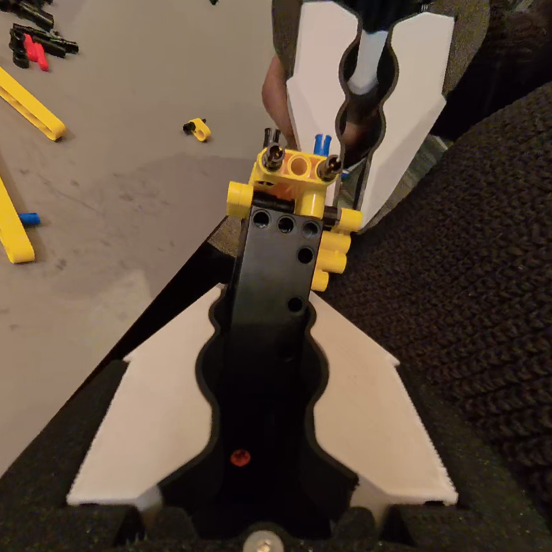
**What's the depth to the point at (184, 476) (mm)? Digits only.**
61

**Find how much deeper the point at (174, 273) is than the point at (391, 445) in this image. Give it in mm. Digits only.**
124

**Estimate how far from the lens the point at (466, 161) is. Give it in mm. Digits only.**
206

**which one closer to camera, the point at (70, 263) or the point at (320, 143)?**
point at (320, 143)

